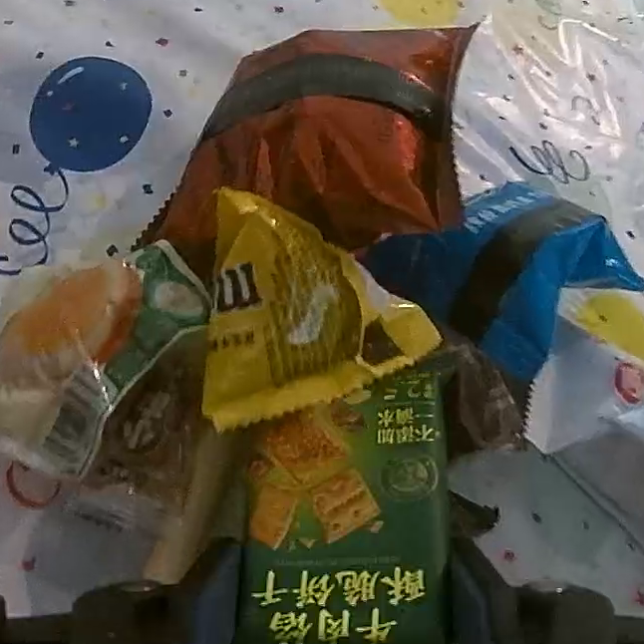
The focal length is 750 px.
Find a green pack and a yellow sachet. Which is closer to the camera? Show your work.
Green pack: pixel (349, 522), depth ≈ 12.8 cm
Yellow sachet: pixel (304, 329), depth ≈ 17.2 cm
Compare the depths: 12.8 < 17.2
Closer to the camera: green pack
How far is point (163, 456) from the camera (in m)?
0.17
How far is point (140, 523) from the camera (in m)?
0.17
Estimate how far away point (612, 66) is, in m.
0.32
